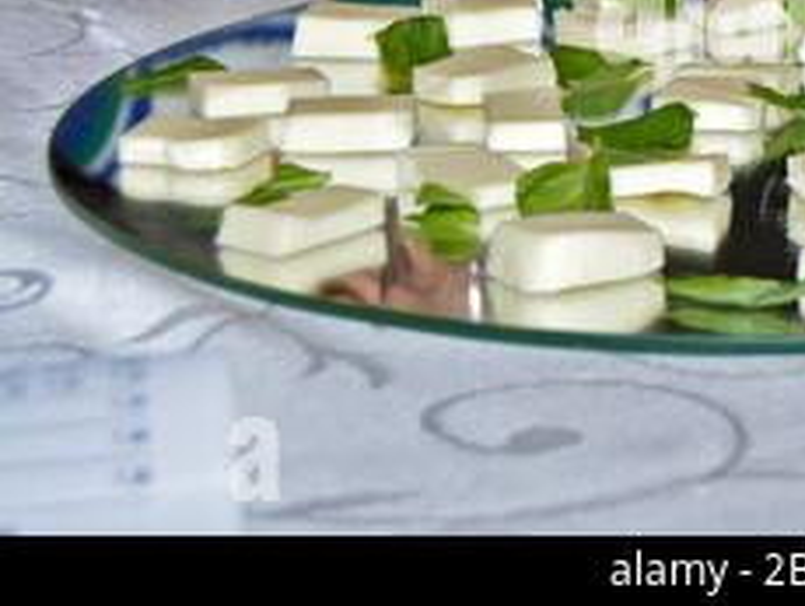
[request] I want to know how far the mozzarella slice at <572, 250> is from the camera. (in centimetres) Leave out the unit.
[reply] 96.2
